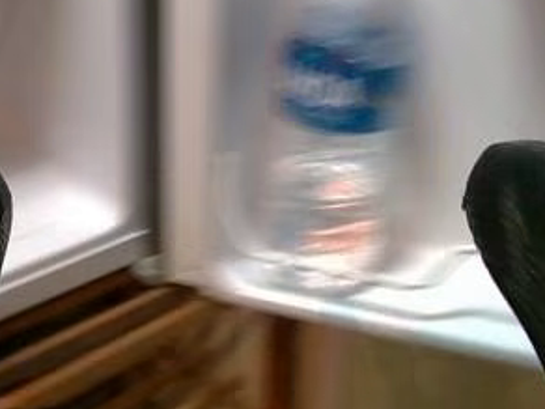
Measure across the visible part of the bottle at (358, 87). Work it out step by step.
True span ≈ 6.2 cm
Edge pixels: (279, 80), (401, 91)
Span in pixels = √((401 − 279)² + (91 − 80)²) = 122 px
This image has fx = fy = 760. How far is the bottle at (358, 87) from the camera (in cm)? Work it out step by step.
Distance from the camera = focal length × true span ÷ span in pixels = 760 × 6.2 ÷ 122 = 38.6 cm
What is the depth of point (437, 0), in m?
0.391
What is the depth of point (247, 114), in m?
0.390
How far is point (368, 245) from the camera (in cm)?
39.8
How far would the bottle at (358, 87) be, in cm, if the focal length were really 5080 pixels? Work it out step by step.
Distance from the camera = focal length × true span ÷ span in pixels = 5080 × 6.2 ÷ 122 = 258.2 cm
